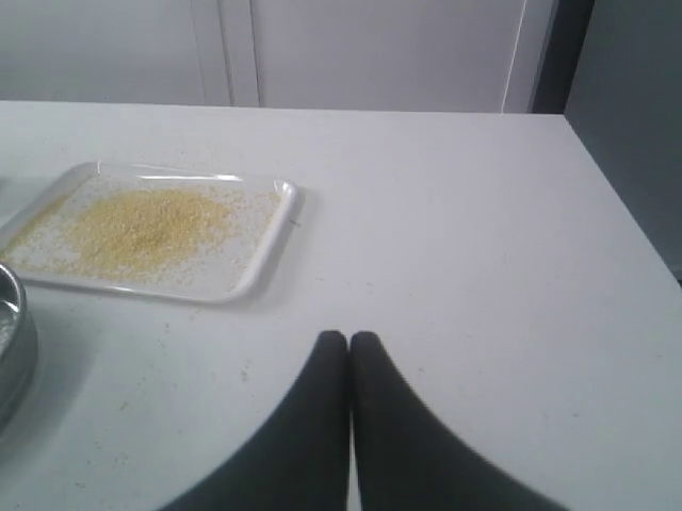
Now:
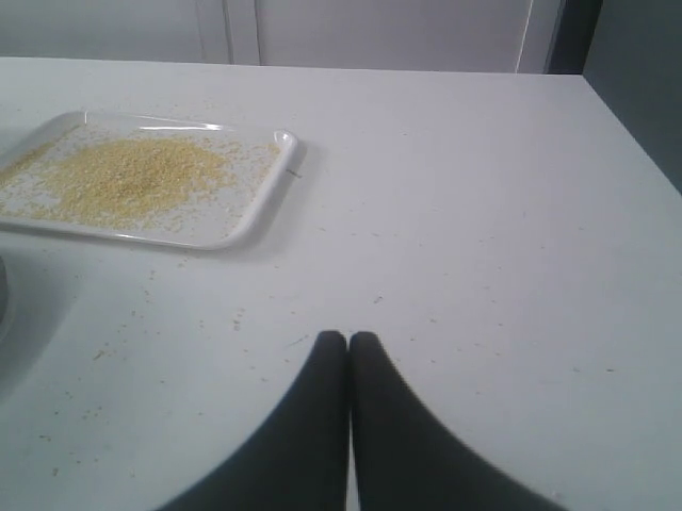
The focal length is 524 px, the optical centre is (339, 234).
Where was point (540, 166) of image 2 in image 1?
[521, 212]
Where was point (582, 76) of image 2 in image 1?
[563, 115]
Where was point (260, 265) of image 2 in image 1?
[264, 317]
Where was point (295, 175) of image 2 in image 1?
[295, 223]
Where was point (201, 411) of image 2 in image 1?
[215, 460]
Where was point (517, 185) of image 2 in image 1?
[499, 232]
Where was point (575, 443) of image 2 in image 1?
[544, 485]
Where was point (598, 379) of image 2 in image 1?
[566, 425]
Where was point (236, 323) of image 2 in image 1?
[243, 374]
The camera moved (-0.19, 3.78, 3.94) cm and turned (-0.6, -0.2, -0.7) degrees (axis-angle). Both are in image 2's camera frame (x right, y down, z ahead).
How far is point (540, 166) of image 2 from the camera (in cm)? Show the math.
Same point in image 1: (521, 212)
Lens distortion: small
Without the rotation = (521, 212) rotated by (0.6, 0.2, 0.7) degrees = (523, 209)
Parallax in y = 209 - 166 = 43 px
Pixels from centre = 209 - 234 = -25 px
Depth = (focal length * move down - pixels from centre * move ahead) / parallax = (524 * 3.78 - (-25) * 3.94) / 43 = (1980.72 - (-98.5)) / 43 = 2079.22 / 43 = 48.4 cm
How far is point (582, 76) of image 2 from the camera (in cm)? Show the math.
Same point in image 1: (563, 115)
Lens distortion: small
Without the rotation = (563, 115) rotated by (0.6, 0.2, 0.7) degrees = (567, 112)
Parallax in y = 112 - 76 = 36 px
Pixels from centre = 112 - 234 = -122 px
Depth = (focal length * move down - pixels from centre * move ahead) / parallax = (524 * 3.78 - (-122) * 3.94) / 36 = (1980.72 - (-480.68)) / 36 = 2461.4 / 36 = 68.4 cm
